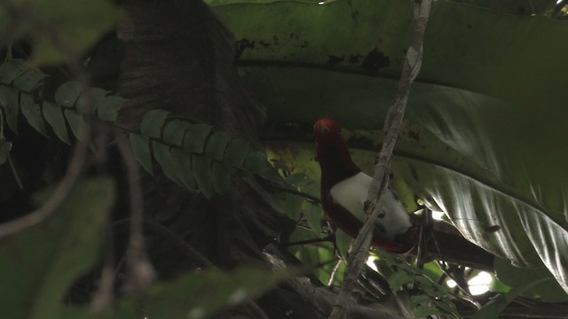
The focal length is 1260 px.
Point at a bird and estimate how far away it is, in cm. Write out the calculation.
Position in the image: (354, 194)
Endpoints: (313, 127), (402, 252)
Size in pixels = √((402 − 313)² + (252 − 127)²) = 153 px
Physical size ≈ 15.7 cm
Distance = focal length × physical size ÷ size in pixels = 1260 × 15.7 ÷ 153 = 129.3 cm
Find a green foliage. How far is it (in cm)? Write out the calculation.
Position in the image: (194, 153)
Endpoints: (130, 134), (267, 175)
Size in pixels = √((267 − 130)² + (175 − 134)²) = 143 px
Physical size ≈ 13.6 cm
Distance = focal length × physical size ÷ size in pixels = 1260 × 13.6 ÷ 143 = 119.8 cm
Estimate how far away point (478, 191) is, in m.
1.43
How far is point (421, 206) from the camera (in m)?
1.49
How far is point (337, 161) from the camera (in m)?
1.30
